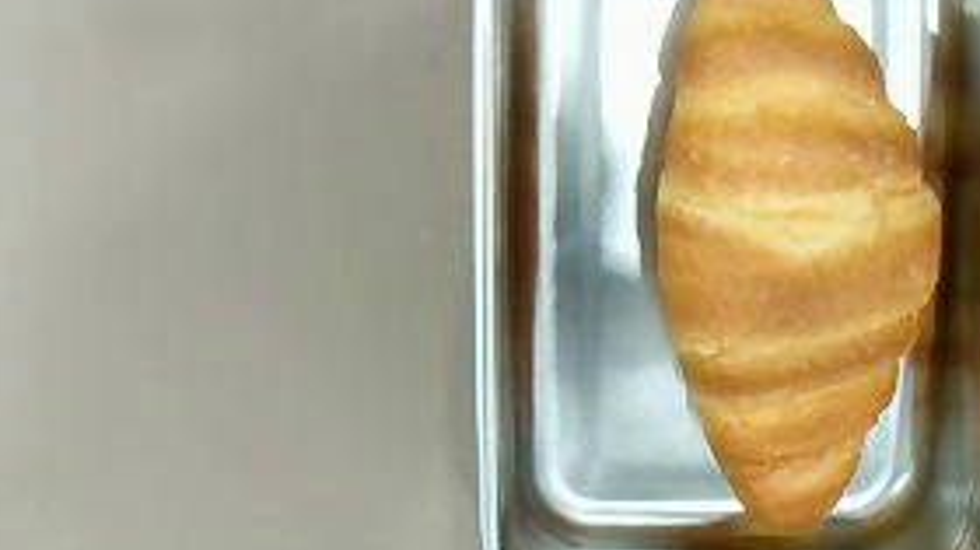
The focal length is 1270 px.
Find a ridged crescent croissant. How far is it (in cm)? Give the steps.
Pixel: (799, 229)
Edge pixels: (656, 238), (939, 238)
Span in pixels = 939 − 656 = 283 px
Real span ≈ 6.7 cm
Distance from the camera = focal length × real span / span in pixels = 1270 × 6.7 / 283 = 30.1 cm
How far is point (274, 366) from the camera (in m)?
0.34
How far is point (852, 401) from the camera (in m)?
0.30
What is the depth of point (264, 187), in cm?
32.6
